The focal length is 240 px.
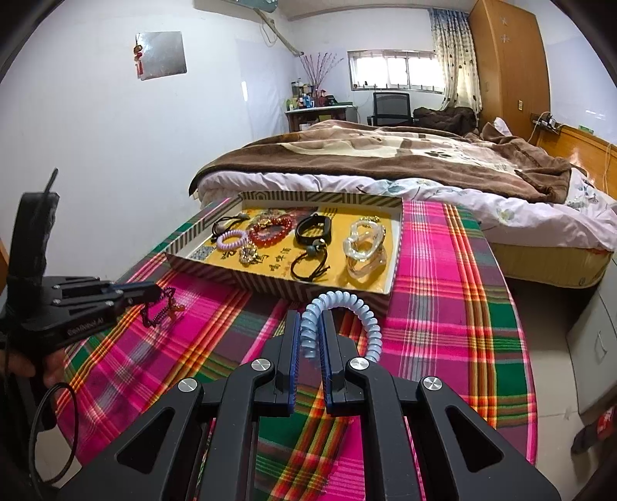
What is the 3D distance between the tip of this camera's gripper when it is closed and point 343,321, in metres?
0.108

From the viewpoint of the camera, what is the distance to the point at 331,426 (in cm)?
14.4

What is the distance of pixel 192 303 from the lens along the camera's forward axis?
27.3 centimetres

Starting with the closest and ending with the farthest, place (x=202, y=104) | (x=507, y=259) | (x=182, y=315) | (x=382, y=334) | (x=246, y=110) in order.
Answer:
(x=382, y=334) → (x=182, y=315) → (x=507, y=259) → (x=202, y=104) → (x=246, y=110)

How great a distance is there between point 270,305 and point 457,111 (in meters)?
2.700

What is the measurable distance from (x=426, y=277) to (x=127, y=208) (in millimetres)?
1512

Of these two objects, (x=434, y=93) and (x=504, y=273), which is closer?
(x=504, y=273)

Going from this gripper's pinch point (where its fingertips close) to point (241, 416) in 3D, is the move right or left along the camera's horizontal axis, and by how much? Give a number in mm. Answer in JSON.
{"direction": "left", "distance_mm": 18}

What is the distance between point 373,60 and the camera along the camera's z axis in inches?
79.58

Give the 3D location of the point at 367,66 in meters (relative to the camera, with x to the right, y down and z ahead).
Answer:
(0.728, -2.321, 2.087)

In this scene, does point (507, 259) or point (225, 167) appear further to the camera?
point (225, 167)

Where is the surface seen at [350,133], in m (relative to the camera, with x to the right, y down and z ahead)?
(0.264, -0.763, 1.282)

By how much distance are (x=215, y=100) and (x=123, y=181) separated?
3.266 ft

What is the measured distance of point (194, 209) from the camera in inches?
62.86

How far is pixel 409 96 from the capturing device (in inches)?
79.85

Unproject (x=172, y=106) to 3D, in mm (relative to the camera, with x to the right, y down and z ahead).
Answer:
(-909, -1031, 1175)

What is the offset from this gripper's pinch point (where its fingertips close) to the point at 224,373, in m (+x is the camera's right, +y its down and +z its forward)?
(-0.077, 0.069, 0.062)

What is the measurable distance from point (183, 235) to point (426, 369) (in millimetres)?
384

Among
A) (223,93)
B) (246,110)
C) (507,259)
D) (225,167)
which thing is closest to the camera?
(507,259)

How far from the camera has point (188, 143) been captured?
4.595ft

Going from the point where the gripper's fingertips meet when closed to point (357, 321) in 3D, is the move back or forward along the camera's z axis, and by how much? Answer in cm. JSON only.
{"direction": "forward", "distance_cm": 9.5}

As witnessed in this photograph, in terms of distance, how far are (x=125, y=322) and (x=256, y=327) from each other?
0.654 ft

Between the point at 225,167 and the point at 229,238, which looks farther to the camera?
the point at 225,167

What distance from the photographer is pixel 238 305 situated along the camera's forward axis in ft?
0.866

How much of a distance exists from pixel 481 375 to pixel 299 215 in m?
0.368

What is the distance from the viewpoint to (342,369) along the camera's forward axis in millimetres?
75

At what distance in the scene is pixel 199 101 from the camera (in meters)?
1.354
